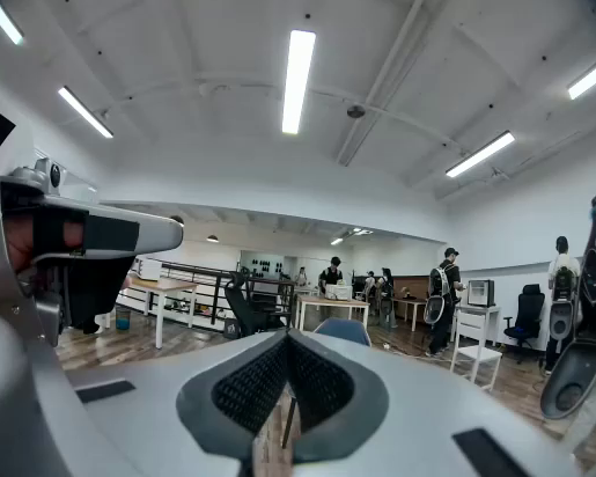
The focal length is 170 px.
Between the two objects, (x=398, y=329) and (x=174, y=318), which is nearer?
(x=174, y=318)

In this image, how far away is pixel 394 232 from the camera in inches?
120.30

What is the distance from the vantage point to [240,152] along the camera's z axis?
2908 mm

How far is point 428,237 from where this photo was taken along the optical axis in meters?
3.146

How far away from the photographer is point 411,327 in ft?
12.036

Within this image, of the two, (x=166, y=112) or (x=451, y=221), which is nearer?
(x=166, y=112)

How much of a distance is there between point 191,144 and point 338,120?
8.842ft

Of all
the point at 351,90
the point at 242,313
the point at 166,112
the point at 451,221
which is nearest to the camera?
the point at 242,313

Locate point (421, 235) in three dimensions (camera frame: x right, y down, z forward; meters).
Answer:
(2.497, -0.070, 3.133)

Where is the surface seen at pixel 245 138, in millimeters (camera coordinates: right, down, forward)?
(-962, -1881, 2956)

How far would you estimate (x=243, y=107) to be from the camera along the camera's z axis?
7.315ft

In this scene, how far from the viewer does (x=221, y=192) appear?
2.758 m

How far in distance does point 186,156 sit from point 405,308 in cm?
653.9

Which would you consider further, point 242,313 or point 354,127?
point 354,127

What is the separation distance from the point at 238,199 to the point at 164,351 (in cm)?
235.8

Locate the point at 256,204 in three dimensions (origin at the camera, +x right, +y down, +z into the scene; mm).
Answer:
(-681, -562, 2800)

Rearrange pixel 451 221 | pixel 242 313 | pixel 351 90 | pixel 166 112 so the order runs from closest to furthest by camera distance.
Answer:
pixel 242 313, pixel 351 90, pixel 166 112, pixel 451 221

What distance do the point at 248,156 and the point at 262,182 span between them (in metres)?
0.579

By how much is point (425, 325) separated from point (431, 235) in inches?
94.19

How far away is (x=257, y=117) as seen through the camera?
243.2 centimetres

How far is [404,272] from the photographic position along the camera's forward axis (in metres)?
4.713

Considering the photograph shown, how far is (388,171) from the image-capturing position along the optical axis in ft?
10.742

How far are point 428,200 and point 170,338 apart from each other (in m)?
5.210
